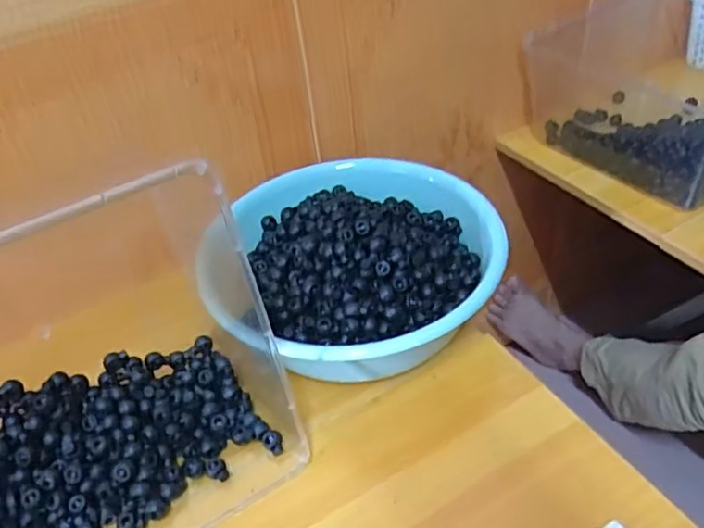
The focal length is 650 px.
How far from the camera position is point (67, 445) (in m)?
0.542

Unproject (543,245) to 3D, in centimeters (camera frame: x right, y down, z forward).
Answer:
(35.3, -3.3, 119.1)

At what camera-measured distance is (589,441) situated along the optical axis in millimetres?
552

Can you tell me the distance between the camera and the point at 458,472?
0.542 m

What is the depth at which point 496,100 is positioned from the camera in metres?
0.878

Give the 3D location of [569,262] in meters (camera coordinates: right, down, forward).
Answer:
(0.391, -0.003, 1.163)

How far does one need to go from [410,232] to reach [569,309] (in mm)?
696

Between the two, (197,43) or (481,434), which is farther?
(197,43)

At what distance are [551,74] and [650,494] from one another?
579mm

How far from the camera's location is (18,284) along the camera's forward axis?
0.700m

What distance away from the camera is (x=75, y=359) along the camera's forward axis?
72.7 centimetres

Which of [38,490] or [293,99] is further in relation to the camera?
[293,99]

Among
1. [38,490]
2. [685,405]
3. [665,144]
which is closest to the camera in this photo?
[38,490]

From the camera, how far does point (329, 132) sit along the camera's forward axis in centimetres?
78.3

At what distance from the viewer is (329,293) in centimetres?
59.1

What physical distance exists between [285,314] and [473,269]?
0.189 m

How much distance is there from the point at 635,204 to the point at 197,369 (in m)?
0.559

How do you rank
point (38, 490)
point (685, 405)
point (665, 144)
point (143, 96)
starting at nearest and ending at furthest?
point (38, 490)
point (143, 96)
point (665, 144)
point (685, 405)

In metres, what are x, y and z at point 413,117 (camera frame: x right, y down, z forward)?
(0.080, -0.190, 0.835)

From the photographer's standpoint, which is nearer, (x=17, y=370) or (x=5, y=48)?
(x=5, y=48)

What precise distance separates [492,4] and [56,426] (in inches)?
26.04

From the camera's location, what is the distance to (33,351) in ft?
2.292

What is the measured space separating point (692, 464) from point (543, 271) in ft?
1.294
